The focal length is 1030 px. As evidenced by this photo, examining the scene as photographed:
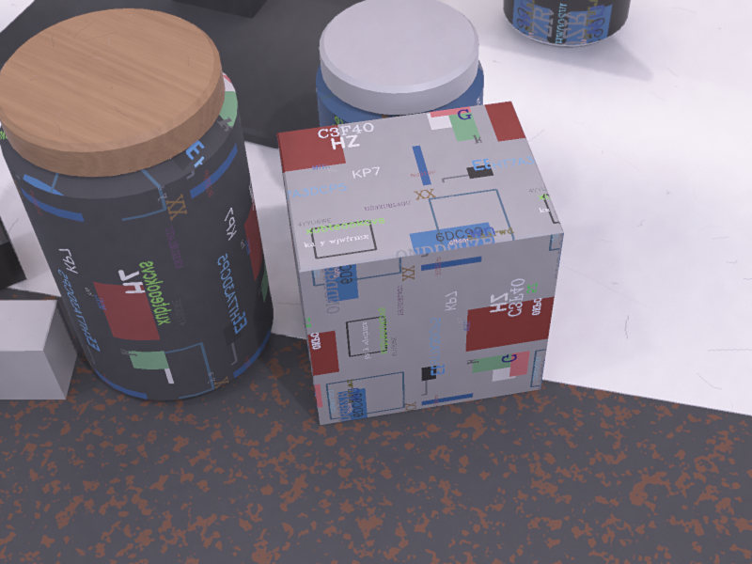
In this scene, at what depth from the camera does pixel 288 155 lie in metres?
0.400

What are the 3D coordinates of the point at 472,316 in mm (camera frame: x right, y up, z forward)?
(37, -13, 397)

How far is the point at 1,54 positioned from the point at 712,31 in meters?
0.414

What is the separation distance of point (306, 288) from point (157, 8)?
321mm

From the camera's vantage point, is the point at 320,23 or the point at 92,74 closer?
the point at 92,74

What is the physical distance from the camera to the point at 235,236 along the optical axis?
0.397m

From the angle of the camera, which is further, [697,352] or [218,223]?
[697,352]

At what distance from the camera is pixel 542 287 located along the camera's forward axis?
0.390 m

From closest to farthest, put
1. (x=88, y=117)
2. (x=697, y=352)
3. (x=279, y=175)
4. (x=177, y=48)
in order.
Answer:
1. (x=88, y=117)
2. (x=177, y=48)
3. (x=697, y=352)
4. (x=279, y=175)

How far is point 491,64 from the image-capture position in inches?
23.28

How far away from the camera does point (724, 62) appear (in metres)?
0.585

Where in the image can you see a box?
[421, 258]

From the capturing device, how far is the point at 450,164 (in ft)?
1.289

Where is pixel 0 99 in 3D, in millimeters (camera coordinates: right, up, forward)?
(-129, 63, 354)

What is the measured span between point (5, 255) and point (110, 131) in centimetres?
16.5

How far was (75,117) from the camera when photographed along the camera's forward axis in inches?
13.61

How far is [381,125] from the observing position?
409 mm

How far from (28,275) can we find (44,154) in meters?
0.170
